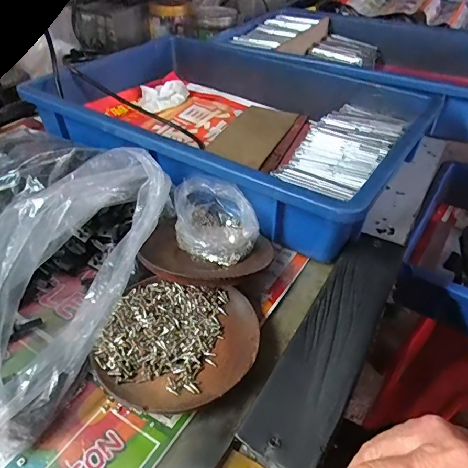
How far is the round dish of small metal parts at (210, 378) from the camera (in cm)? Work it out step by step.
Endpoints: (105, 392), (256, 315)
Physical span ≈ 12.1 cm
Span in the image = √((256 − 105)² + (392 − 315)²) = 169 px
Focal length ≈ 400 px
Distance = focal length × physical span ÷ span in the image = 400 × 12.1 ÷ 169 = 28.6 cm
